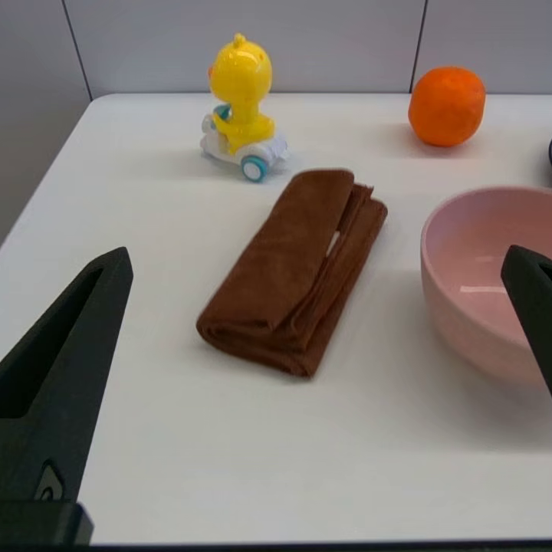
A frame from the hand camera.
The orange at <448, 93> is how far from the brown cloth at <267, 320> in mm?
Answer: 311 mm
Is the width of the orange at <448, 93> above 40 mm?
Answer: yes
Estimate the camera's range to the brown cloth at <267, 320>. Answer in mm.
Answer: 308 mm
